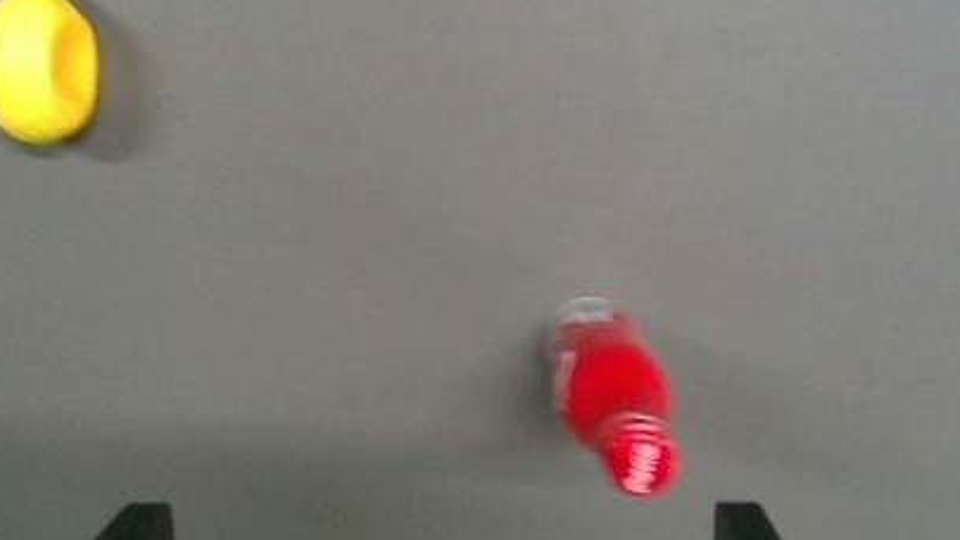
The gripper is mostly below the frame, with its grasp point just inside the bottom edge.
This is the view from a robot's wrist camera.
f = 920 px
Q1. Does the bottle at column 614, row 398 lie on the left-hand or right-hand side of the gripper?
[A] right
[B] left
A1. A

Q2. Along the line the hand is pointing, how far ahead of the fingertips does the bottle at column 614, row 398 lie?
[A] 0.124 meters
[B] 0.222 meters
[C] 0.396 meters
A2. B

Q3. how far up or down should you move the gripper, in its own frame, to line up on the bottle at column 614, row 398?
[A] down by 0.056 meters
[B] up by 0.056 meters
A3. A

